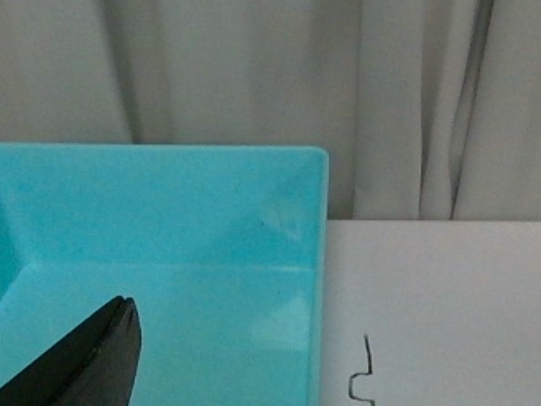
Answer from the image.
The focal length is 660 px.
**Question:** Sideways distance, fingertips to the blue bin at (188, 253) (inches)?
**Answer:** Around 4.6 inches left.

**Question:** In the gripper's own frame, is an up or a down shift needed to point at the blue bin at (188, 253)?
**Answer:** Move down.

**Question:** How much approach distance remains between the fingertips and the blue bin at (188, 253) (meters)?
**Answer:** 0.315 meters from the fingertips.

